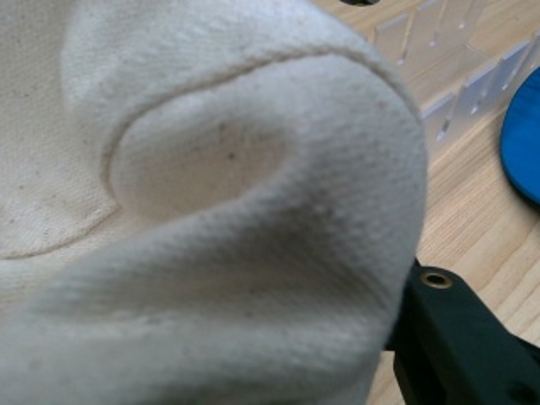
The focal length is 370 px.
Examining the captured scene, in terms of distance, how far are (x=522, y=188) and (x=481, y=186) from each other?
2.3cm

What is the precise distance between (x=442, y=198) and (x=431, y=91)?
99 millimetres

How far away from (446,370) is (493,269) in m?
0.178

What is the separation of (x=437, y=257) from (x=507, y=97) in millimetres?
143

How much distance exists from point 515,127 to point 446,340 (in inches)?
9.96

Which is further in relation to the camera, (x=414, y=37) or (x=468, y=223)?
(x=414, y=37)

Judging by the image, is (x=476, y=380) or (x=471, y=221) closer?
(x=476, y=380)

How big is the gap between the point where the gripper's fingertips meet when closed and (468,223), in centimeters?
14.7

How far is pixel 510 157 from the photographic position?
23.7 cm

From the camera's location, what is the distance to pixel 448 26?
25.9 centimetres

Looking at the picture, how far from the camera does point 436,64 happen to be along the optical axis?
0.288 meters

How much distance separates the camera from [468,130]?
256 millimetres

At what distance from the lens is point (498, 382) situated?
0.047 m

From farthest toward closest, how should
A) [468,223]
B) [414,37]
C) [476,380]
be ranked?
[414,37], [468,223], [476,380]

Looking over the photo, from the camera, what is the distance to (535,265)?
200 millimetres

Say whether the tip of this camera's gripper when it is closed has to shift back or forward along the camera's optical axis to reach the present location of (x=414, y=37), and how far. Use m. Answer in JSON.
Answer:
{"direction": "forward", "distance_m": 0.134}

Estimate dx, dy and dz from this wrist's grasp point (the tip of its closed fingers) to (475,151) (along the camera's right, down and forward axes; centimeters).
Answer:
(12.6, -4.4, 13.5)

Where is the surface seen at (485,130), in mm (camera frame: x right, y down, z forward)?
(159, -53, 258)

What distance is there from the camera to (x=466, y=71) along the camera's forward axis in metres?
0.293

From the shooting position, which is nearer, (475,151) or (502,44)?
(475,151)

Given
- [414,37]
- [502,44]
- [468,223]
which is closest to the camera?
[468,223]

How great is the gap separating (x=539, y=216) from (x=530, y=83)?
0.102 m

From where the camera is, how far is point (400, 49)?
0.248m

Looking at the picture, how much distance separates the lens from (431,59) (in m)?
0.280

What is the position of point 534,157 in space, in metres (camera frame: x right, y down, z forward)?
(0.182, -0.031, 0.237)

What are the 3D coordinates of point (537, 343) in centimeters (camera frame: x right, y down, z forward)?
(13.8, 7.3, 17.7)
